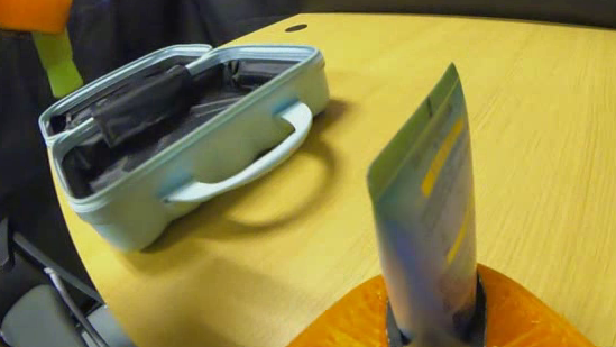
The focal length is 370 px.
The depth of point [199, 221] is thirty-two centimetres.
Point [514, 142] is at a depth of twenty-nine centimetres.
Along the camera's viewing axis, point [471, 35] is fifty-three centimetres out.
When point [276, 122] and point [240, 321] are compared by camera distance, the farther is point [276, 122].
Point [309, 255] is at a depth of twenty-six centimetres.
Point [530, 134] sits twenty-nine centimetres from the camera.
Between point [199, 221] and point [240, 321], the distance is twelve centimetres.
